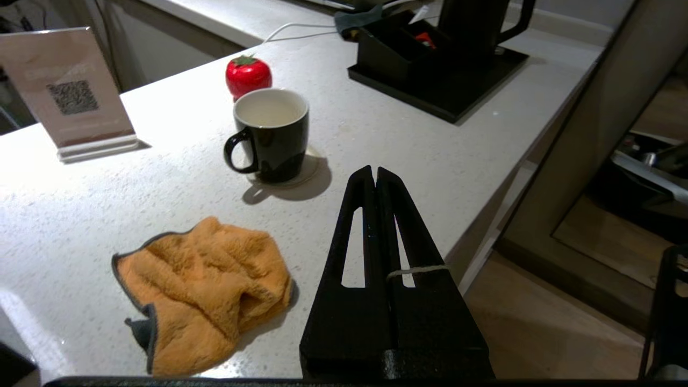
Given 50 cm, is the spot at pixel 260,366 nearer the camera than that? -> yes
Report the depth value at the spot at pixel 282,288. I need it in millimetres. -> about 332 mm
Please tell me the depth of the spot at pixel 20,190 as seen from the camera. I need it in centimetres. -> about 41.8 cm
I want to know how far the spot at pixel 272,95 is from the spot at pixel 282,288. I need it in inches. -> about 9.6 in
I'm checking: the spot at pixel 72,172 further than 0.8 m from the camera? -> no
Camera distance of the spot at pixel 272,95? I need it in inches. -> about 17.4 in
